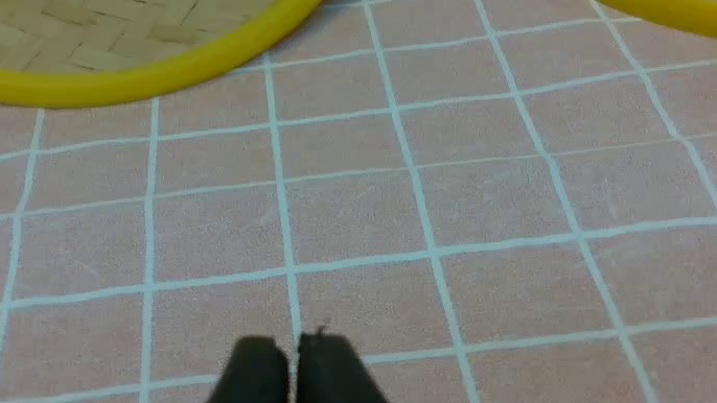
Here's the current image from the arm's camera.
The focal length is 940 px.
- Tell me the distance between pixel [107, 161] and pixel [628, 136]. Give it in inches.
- 7.7 in
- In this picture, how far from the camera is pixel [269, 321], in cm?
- 30.0 cm
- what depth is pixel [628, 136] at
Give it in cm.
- 35.7 cm
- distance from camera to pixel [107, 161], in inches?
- 14.1 in
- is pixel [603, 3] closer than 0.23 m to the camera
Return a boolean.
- False
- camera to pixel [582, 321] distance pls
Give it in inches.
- 11.7 in
